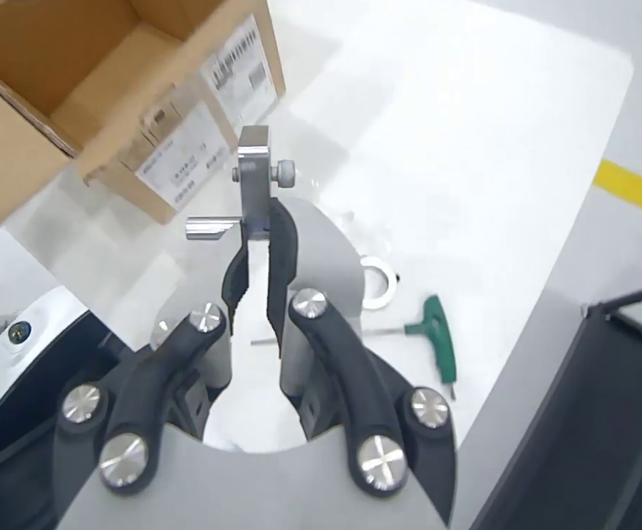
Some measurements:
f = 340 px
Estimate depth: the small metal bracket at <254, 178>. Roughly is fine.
approx. 116mm
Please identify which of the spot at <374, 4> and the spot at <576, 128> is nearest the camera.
the spot at <576, 128>
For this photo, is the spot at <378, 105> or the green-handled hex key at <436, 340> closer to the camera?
the green-handled hex key at <436, 340>
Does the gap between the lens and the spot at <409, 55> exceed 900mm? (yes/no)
no
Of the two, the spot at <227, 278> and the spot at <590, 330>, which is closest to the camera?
the spot at <227, 278>
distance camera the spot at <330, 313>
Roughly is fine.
approx. 87mm
